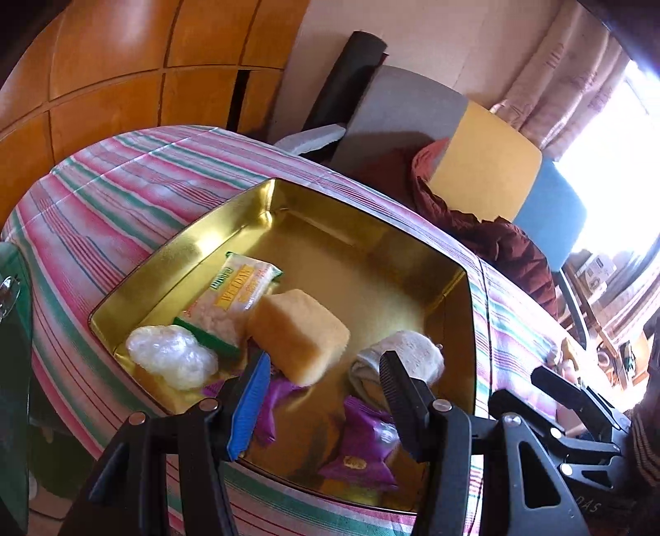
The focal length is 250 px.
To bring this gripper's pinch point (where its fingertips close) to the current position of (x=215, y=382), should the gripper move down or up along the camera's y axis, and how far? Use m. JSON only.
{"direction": "down", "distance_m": 0.033}

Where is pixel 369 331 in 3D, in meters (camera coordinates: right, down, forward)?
(0.045, 0.043, 0.247)

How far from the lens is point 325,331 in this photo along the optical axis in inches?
6.70

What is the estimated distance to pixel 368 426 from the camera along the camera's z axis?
14.4 centimetres

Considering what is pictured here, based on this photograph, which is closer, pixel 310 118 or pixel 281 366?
pixel 281 366

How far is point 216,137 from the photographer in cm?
46.8

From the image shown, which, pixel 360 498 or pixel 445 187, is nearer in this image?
pixel 360 498

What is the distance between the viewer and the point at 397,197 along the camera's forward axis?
26.46 inches

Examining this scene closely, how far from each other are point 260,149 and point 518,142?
95.2 cm

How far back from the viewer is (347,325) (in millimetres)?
245

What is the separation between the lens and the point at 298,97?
103.9cm

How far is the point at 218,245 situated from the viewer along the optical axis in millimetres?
259

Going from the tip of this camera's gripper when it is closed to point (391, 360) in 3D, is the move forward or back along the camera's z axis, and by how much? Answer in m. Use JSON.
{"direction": "back", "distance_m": 0.023}

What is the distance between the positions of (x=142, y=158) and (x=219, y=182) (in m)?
0.20

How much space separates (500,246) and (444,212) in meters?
0.19

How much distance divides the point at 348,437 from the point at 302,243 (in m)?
0.22

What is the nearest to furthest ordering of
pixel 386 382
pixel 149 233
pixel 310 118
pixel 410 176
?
1. pixel 386 382
2. pixel 149 233
3. pixel 410 176
4. pixel 310 118

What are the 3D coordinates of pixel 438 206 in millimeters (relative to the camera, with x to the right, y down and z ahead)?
(322, -231, 640)

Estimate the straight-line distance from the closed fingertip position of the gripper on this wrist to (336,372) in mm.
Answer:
87

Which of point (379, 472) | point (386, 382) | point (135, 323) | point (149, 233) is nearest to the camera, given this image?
point (386, 382)

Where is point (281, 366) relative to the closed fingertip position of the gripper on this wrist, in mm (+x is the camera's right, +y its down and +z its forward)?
(-27, 15, 25)

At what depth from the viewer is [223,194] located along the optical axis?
0.33 m

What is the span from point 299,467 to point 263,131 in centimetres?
142.3

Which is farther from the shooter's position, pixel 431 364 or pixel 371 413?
pixel 431 364

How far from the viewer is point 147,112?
490 millimetres

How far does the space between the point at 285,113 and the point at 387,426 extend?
143.6cm

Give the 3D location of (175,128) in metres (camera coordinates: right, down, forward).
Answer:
(-0.380, -0.408, 0.470)
